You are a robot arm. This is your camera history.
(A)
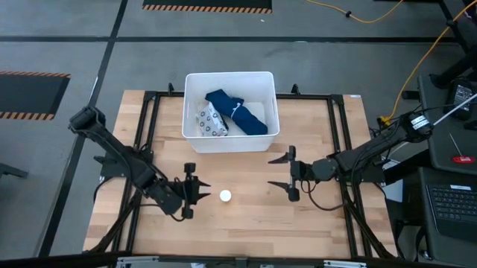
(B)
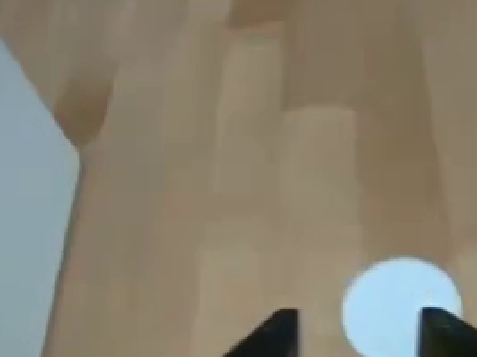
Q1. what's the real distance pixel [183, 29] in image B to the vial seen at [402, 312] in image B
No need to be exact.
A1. 14in

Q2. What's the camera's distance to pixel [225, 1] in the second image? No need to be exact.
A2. 20in

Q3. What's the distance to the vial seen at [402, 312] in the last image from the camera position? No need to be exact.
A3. 8in

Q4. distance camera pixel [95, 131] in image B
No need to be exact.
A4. 18in

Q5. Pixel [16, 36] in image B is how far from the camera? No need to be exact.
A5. 23in

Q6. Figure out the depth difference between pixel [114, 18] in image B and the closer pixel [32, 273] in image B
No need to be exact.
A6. 8in

